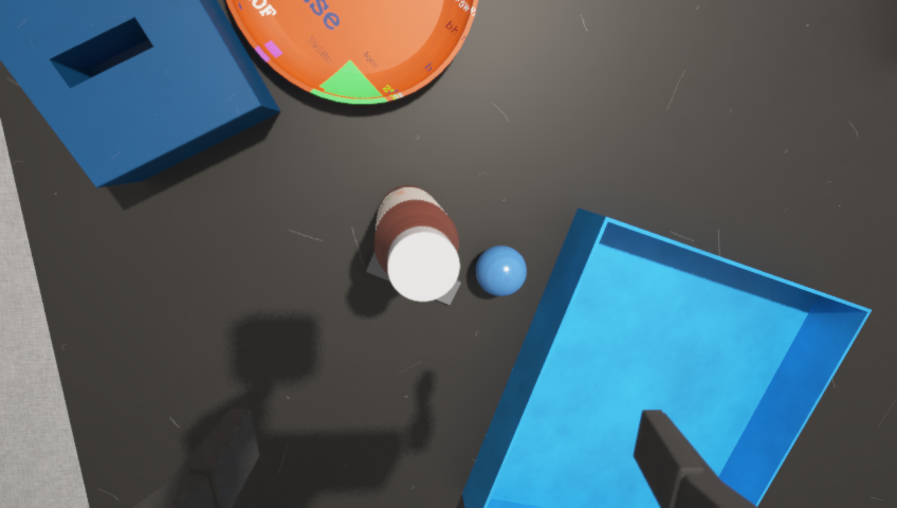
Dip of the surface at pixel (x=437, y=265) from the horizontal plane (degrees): 0
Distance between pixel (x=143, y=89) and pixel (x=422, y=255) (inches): 7.1
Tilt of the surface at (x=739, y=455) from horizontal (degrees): 90
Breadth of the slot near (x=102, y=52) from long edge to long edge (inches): 0.6
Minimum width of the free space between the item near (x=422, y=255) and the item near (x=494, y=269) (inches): 1.4
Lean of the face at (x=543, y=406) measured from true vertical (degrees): 90
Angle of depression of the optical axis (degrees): 73
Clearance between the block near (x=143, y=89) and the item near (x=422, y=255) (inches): 3.4
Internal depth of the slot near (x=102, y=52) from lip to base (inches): 1.1
